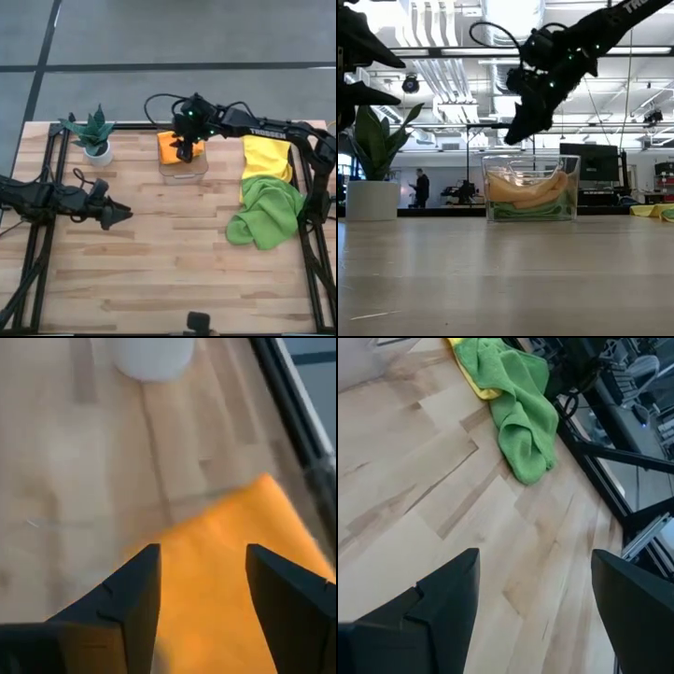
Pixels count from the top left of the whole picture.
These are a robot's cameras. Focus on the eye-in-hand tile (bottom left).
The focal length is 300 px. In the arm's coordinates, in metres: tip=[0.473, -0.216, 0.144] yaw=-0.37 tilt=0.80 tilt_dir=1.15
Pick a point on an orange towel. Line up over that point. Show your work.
Orange towel: at (232, 582)
Spot straight below the gripper: (186, 605)
Gap right in the image ≈ 0.038 m
Gap up in the image ≈ 0.018 m
Image right, in the arm's axes = (cos(yaw), sin(yaw)) = (cos(-0.37), sin(-0.37)) = (0.932, -0.362)
Image up, in the arm's axes = (-sin(yaw), cos(yaw)) = (0.362, 0.932)
Move = gap right × image right + gap up × image up = 0.038 × (0.932, -0.362) + 0.018 × (0.362, 0.932) = (0.042, 0.003) m
Goal = tip + move = (0.473, -0.216) + (0.042, 0.003) = (0.515, -0.213) m
Distance to move = √(0.042² + 0.003²) = 0.042 m
Already lined up (within 0.02 m)? 0.042 ≥ 0.02, so no
